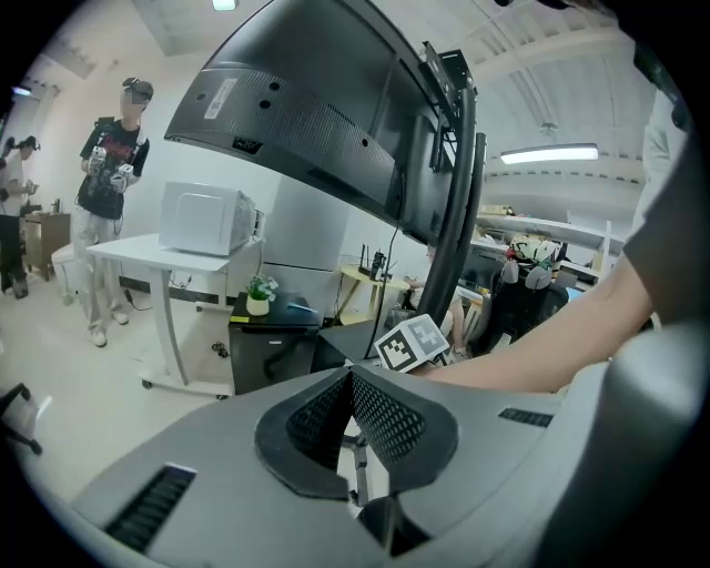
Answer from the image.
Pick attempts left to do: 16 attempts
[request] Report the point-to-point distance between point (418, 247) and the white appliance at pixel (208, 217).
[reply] around 198.9 cm
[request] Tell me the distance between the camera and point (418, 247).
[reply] around 193.5 cm
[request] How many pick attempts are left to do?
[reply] There are 16 attempts left to do.
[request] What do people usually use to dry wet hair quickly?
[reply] A hair dryer
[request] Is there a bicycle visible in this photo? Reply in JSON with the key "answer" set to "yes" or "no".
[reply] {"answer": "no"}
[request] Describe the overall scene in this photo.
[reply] This is a fisheye view of a bright indoor workspace, with a dark gripper in the foreground and a large black screen on a stand above it. People are standing on the left side of the room, and an arm reaches in from the right. Tables, chairs and other furniture fill the background.
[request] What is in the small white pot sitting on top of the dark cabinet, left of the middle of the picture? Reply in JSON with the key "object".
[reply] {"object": "a green plant with small white flowers"}
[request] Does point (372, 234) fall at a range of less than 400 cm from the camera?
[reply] yes
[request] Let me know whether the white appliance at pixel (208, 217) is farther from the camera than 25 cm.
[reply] yes
